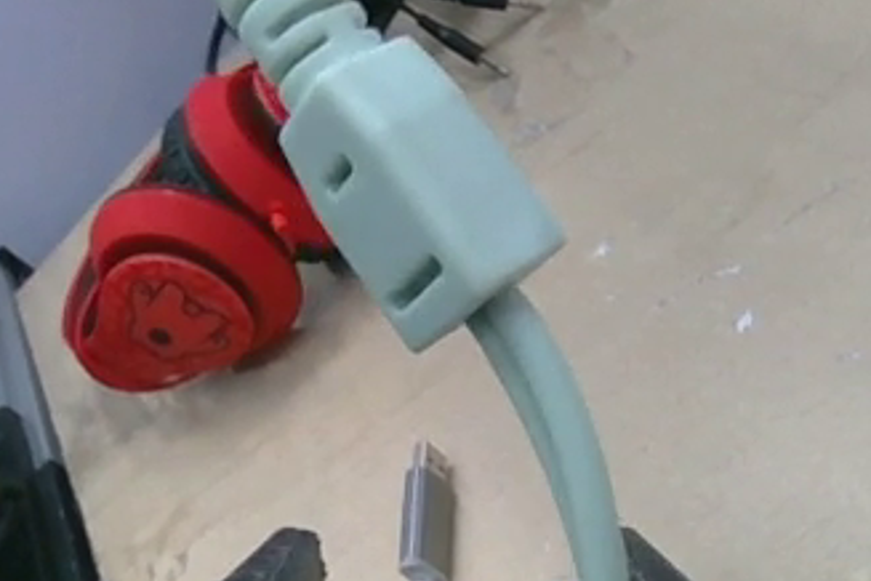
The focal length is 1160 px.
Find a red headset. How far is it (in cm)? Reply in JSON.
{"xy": [206, 233], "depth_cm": 42.7}
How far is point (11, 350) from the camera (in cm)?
66.2
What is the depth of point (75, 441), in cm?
55.8
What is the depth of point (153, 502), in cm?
48.2
